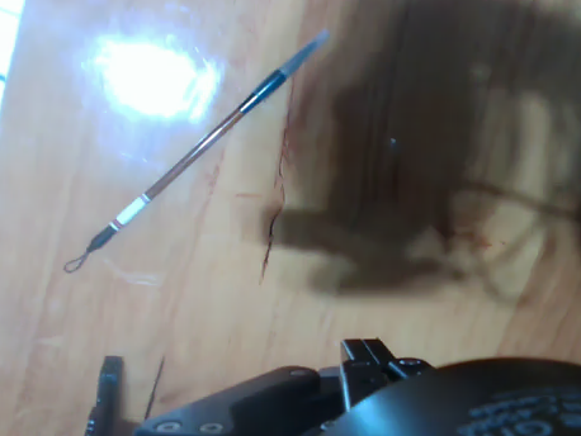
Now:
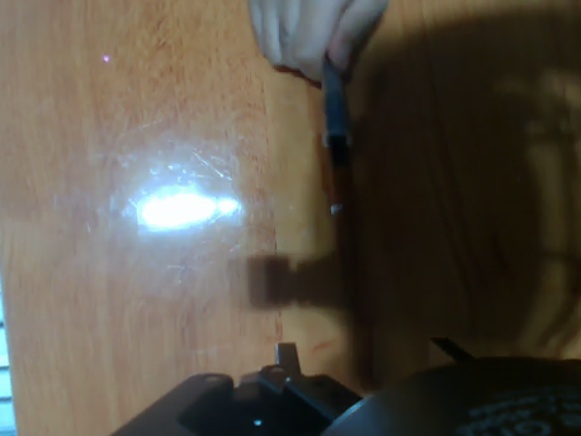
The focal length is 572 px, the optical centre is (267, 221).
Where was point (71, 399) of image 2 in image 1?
[39, 159]
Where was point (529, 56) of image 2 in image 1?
[479, 43]
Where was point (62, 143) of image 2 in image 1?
out of view
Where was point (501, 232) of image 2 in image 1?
[404, 165]
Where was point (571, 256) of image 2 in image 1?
[444, 202]
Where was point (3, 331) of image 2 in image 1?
[3, 85]
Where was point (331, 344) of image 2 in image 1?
[251, 196]
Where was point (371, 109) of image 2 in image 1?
[350, 32]
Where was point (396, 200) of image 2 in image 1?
[340, 110]
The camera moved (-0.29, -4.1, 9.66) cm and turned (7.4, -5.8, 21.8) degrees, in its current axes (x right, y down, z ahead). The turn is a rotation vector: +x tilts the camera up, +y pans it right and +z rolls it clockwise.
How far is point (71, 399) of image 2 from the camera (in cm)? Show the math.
Same point in image 1: (39, 159)
Lens distortion: small
With the camera's turn undone = (39, 159) rotated by (-7.4, 5.8, -21.8) degrees = (109, 308)
Parallax in y = 308 - 399 = -91 px
Pixels from centre = 308 - 221 = 87 px
Depth = (focal length · move down - pixels from centre · move ahead) / parallax = (572 · (-4.1) - 87 · 9.66) / (-91) = (-2345.2 - 840.42) / (-91) = -3185.62 / (-91) = 35.0 cm
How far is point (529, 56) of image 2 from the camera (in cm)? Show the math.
Same point in image 1: (479, 43)
Lens distortion: small
With the camera's turn undone = (479, 43) rotated by (-7.4, 5.8, -21.8) degrees = (467, 39)
Parallax in x = 467 - 529 = -62 px
Pixels from centre = 467 - 267 = 200 px
Depth = (focal length · move right - pixels from centre · move ahead) / parallax = (572 · (-0.29) - 200 · 9.66) / (-62) = (-165.88 - 1932) / (-62) = -2097.88 / (-62) = 33.8 cm
